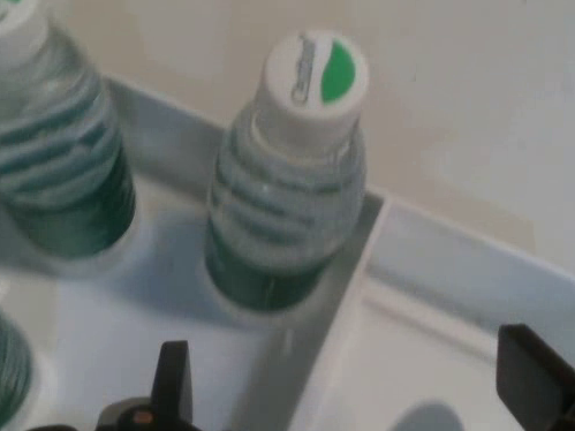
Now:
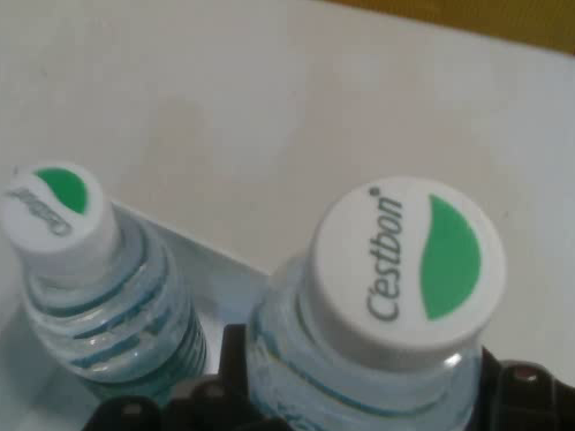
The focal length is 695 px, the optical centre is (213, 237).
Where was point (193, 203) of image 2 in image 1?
[121, 65]
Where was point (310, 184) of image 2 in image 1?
[236, 49]
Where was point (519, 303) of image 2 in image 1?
[425, 159]
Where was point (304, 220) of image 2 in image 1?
[230, 83]
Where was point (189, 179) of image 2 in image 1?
[117, 41]
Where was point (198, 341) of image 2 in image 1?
[129, 180]
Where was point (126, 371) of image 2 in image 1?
[59, 191]
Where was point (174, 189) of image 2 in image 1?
[102, 51]
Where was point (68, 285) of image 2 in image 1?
[2, 83]
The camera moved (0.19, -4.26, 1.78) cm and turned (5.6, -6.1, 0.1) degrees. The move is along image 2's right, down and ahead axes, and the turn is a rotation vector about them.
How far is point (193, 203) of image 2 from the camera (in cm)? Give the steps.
Same point in image 1: (121, 65)
Lens distortion: small
Without the rotation = (121, 65) rotated by (-5.6, 6.1, -0.1) degrees = (196, 137)
Disparity in y = 137 - 203 = -66 px
Pixels from centre = 137 - 237 = -100 px
Depth = (focal length * move down - pixels from centre * move ahead) / disparity = (695 * (-4.26) - (-100) * 1.78) / (-66) = (-2960.7 - (-178)) / (-66) = -2782.7 / (-66) = 42.2 cm
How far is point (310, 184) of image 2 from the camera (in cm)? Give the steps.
Same point in image 1: (236, 49)
Lens distortion: small
Without the rotation = (236, 49) rotated by (-5.6, 6.1, -0.1) degrees = (309, 119)
Disparity in y = 119 - 184 = -65 px
Pixels from centre = 119 - 237 = -118 px
Depth = (focal length * move down - pixels from centre * move ahead) / disparity = (695 * (-4.26) - (-118) * 1.78) / (-65) = (-2960.7 - (-210.04)) / (-65) = -2750.66 / (-65) = 42.3 cm
